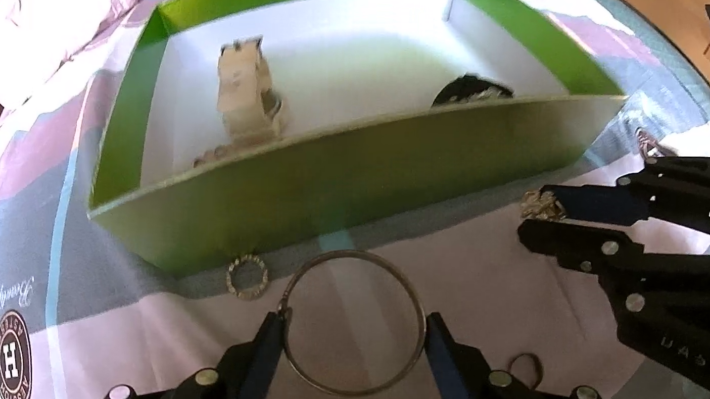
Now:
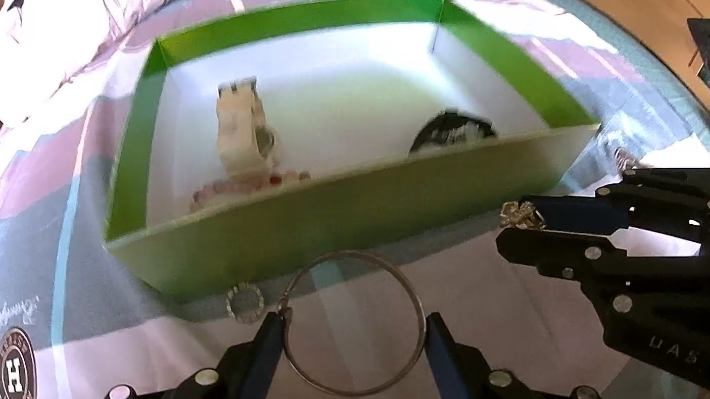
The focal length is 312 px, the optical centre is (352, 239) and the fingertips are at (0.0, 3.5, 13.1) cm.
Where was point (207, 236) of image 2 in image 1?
[204, 198]
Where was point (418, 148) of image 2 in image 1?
[437, 111]
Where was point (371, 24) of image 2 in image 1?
out of view
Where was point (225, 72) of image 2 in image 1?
[229, 37]
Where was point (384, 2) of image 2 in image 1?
out of view
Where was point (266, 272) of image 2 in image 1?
[270, 243]
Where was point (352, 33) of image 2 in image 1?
out of view
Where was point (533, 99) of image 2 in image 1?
[555, 67]
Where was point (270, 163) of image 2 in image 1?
[277, 126]
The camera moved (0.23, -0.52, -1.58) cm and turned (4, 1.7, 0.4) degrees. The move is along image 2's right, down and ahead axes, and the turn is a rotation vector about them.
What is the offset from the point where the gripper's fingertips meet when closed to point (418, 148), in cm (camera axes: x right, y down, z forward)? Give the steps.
Match in image 1: (437, 111)
Lens distortion: too large to triangulate
Depth ≈ 18.6 cm
Right of the camera ≈ 4.1 cm
Down from the camera ≈ -5.7 cm
From the fingertips = (right, down, depth) − fingertips = (4.1, -5.7, 18.6) − (0.0, 3.5, 13.1) = (4.1, -9.2, 5.5) cm
Between the fingers? no
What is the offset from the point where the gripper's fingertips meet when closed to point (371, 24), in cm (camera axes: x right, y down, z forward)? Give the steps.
Match in image 1: out of view, so can't triangulate
Depth ≈ 23.9 cm
Right of the camera ≈ 1.8 cm
Down from the camera ≈ -20.0 cm
From the fingertips = (right, down, depth) − fingertips = (1.8, -20.0, 23.9) − (0.0, 3.5, 13.1) = (1.8, -23.5, 10.8) cm
Between the fingers? no
